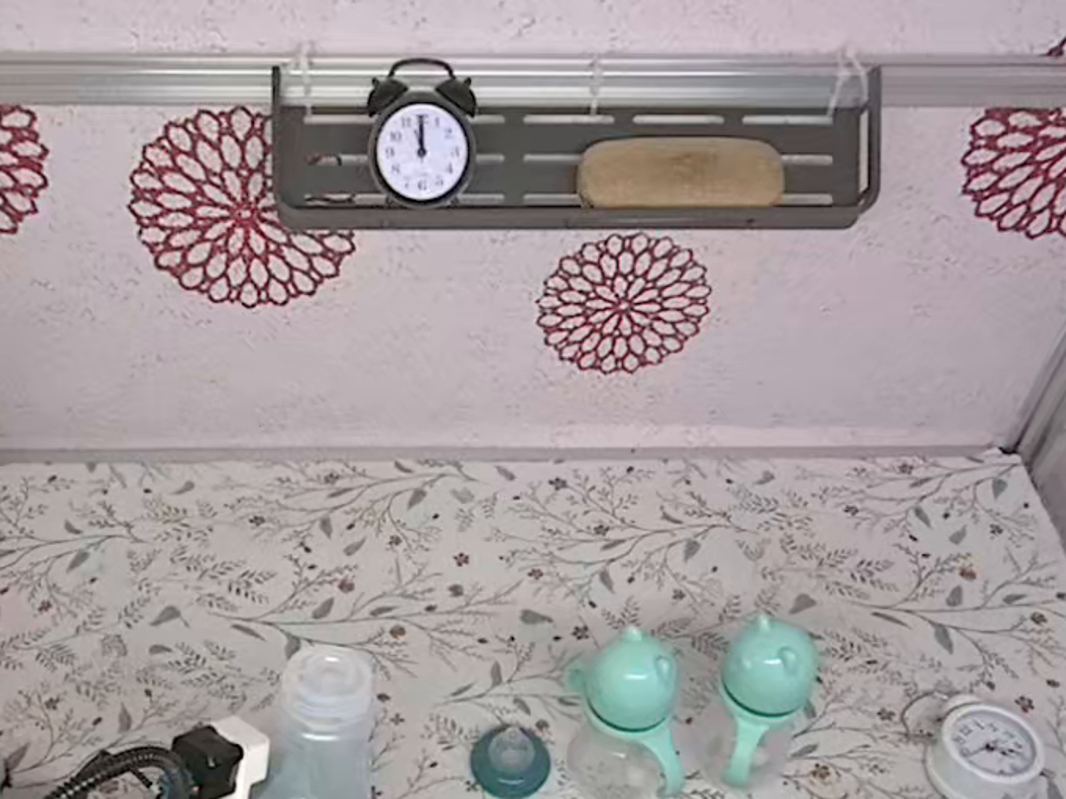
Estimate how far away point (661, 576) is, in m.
1.145
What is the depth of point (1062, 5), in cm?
92.0
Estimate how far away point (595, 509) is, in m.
1.195
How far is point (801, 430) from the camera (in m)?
1.268
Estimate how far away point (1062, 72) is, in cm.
95.1
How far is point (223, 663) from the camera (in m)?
1.073
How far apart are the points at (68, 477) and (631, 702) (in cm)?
66.4
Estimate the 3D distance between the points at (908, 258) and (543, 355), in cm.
35.5
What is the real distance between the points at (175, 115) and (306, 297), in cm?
21.2
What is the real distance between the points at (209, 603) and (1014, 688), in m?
0.748
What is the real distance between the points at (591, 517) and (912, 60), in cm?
49.0
